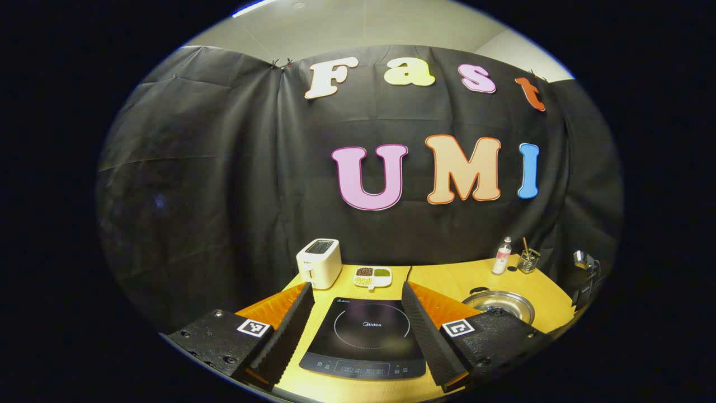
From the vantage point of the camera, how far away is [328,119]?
0.683 meters

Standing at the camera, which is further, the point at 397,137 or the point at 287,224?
the point at 287,224

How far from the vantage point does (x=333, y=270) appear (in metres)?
0.657

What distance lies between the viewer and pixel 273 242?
0.756m

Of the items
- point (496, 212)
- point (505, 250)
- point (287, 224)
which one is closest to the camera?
point (505, 250)

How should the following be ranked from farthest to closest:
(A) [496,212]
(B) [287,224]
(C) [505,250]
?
(B) [287,224] > (A) [496,212] > (C) [505,250]

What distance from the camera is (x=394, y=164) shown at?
666 mm

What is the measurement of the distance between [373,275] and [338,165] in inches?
20.88

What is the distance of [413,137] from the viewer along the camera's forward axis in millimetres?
633

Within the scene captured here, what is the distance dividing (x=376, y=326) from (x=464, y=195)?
612mm

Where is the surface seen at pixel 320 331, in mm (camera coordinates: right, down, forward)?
(-96, 358, 338)

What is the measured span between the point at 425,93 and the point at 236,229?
1.012m

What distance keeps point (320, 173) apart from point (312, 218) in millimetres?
223

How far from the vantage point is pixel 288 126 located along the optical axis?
72.1 cm

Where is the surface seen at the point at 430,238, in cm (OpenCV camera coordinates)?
(31.0, 15.9, 70.5)

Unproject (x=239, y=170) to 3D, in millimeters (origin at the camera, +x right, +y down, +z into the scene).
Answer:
(-481, -159, 593)

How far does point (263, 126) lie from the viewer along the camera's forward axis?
668mm

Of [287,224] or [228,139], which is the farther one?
[287,224]

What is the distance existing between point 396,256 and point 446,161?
0.497m

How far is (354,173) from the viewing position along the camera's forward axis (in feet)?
2.311

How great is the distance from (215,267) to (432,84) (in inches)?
48.51

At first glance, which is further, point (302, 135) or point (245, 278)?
point (302, 135)

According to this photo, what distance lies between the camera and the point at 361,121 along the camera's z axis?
66.0 centimetres
